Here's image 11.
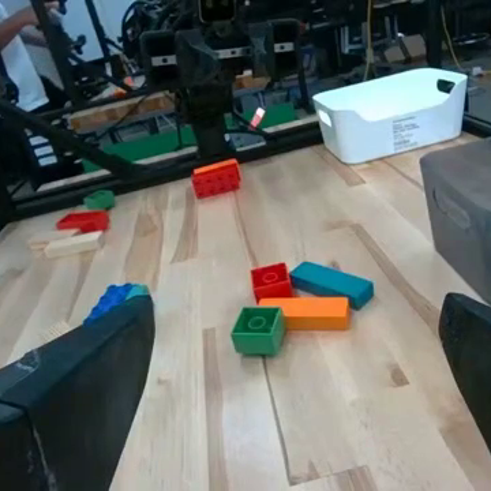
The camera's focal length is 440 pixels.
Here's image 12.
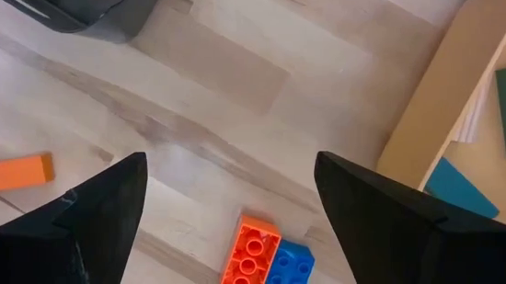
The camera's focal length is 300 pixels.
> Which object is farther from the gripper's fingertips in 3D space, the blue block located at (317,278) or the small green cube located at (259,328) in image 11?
blue block
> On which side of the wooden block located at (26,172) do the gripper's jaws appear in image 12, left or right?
right
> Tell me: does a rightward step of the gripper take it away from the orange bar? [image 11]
no
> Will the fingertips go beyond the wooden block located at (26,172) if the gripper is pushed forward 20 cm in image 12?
yes
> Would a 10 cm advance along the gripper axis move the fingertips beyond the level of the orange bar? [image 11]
no
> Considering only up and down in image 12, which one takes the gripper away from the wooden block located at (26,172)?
up
